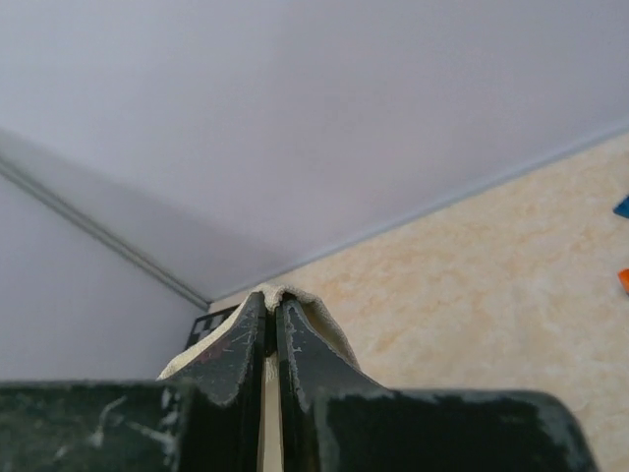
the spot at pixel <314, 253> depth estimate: 0.995 metres.
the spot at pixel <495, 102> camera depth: 0.679 metres.
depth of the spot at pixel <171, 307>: 1.128 metres.
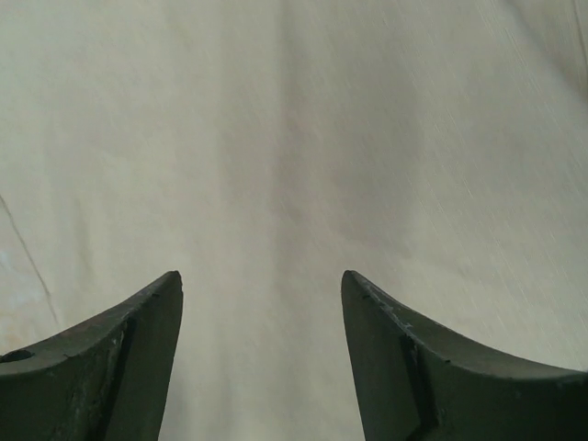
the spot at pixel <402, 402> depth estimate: 0.084 metres.
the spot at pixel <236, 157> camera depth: 0.273 metres.
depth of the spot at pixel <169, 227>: 0.304 metres.
